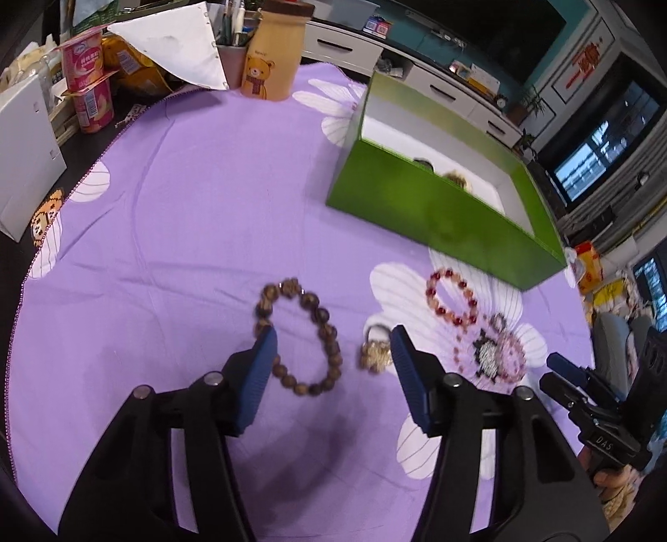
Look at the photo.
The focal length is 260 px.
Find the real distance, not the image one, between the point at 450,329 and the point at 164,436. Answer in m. roughly 0.209 meters
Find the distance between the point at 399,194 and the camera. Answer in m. roughly 0.186 meters
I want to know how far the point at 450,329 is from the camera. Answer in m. roughly 0.196 meters
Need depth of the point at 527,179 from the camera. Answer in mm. roughly 293 millimeters
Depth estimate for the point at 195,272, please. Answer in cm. roughly 15.0 centimeters
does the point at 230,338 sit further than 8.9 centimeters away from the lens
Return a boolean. true
